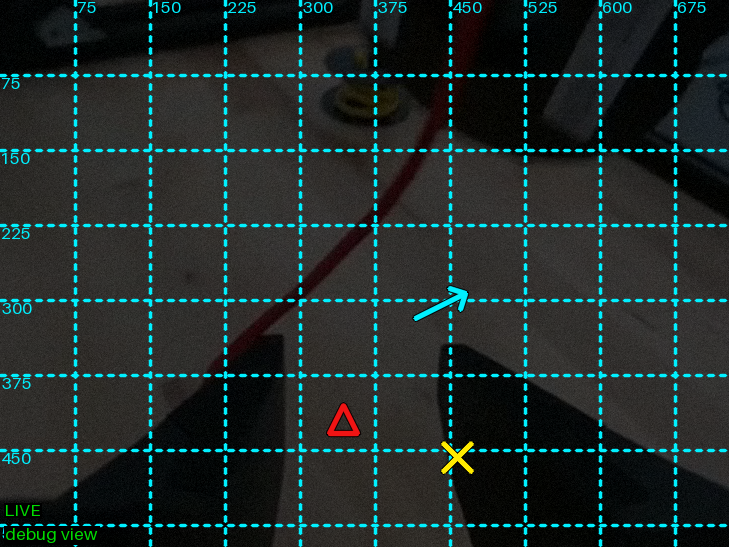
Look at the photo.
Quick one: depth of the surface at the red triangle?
10.9 inches
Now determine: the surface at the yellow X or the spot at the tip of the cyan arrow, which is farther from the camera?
the spot at the tip of the cyan arrow
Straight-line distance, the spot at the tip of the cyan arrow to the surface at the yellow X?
9.9 inches
